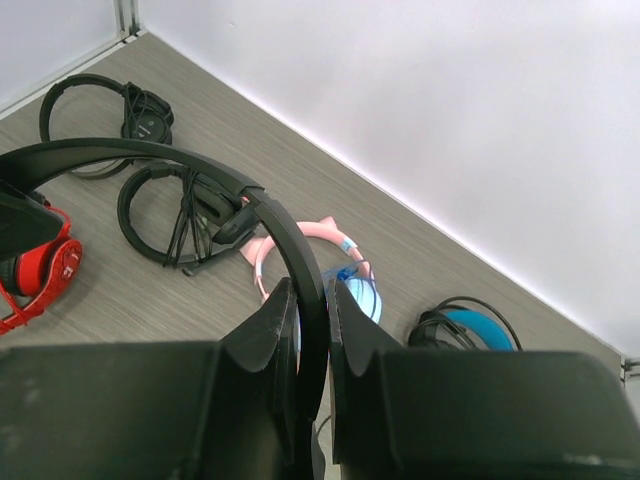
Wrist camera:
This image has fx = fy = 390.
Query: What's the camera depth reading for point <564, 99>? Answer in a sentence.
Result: Seen from the camera, point <564, 99> lies at a depth of 49.7 centimetres.
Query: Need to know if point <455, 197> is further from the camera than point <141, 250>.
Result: Yes.
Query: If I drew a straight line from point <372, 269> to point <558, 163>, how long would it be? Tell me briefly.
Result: As the crow flies, point <372, 269> to point <558, 163> is 31.8 centimetres.
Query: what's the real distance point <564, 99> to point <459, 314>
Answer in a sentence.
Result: A string stretched from point <564, 99> to point <459, 314> would measure 33.8 centimetres.
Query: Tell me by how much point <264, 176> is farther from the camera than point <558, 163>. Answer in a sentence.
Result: The camera's distance to point <264, 176> is greater than its distance to point <558, 163> by 10.9 centimetres.
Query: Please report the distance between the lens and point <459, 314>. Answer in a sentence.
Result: As far as I can tell, point <459, 314> is 62.3 centimetres from the camera.
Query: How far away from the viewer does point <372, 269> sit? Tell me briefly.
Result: Point <372, 269> appears at a camera distance of 65.8 centimetres.
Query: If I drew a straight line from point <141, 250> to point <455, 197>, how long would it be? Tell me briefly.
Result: The distance from point <141, 250> to point <455, 197> is 51.2 centimetres.
